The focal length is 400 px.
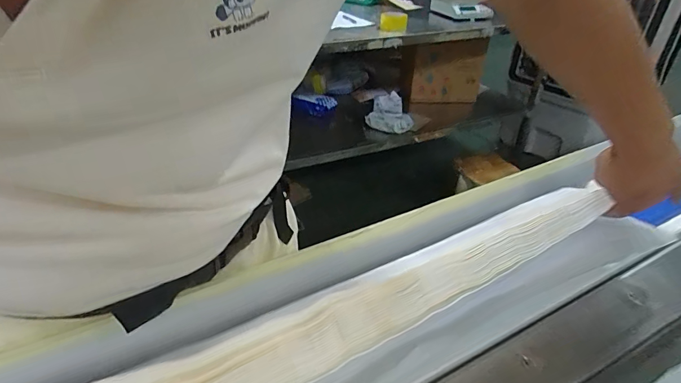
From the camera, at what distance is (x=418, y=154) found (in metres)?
2.05

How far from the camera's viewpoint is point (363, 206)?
2.09 meters

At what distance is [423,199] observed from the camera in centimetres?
190.7

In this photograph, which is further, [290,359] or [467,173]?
[467,173]

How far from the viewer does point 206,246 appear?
333 millimetres

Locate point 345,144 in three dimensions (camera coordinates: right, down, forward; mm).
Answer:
(27, -240, 2037)

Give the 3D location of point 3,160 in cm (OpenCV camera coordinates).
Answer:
(-17.3, -1.6, 20.5)

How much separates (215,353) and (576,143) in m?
2.00

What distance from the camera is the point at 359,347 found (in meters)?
0.31

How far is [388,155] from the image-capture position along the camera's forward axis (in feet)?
6.98

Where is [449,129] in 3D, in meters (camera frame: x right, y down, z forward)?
(0.523, -0.299, 1.911)

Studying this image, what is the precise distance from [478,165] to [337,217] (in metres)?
0.77

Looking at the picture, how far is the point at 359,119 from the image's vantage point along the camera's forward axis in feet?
6.68

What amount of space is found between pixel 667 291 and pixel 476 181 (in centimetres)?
116.7

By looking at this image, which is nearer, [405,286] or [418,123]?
[405,286]

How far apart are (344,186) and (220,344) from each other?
6.081 ft

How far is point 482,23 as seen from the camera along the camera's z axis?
5.146 ft

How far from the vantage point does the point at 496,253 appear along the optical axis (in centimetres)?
41.1

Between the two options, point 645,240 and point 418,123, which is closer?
point 645,240

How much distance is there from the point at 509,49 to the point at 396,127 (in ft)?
3.17

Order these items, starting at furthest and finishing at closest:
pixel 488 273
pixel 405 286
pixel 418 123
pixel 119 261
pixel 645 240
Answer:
pixel 418 123, pixel 645 240, pixel 488 273, pixel 405 286, pixel 119 261

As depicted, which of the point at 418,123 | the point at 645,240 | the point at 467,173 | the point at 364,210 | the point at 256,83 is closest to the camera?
the point at 256,83
